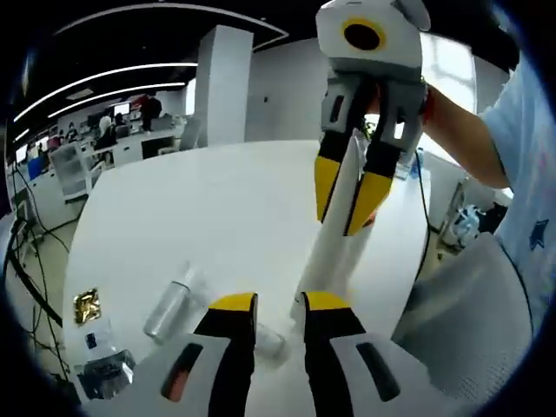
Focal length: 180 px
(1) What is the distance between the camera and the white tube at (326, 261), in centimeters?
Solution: 14.1cm
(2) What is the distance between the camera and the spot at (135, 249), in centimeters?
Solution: 25.4cm
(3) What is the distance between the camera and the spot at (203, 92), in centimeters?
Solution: 237.7cm
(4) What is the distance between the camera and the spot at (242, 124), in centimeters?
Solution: 298.1cm
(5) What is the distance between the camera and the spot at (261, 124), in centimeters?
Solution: 358.0cm
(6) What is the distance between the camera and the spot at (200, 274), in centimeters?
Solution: 24.2cm
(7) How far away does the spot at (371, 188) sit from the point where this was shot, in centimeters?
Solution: 11.2cm
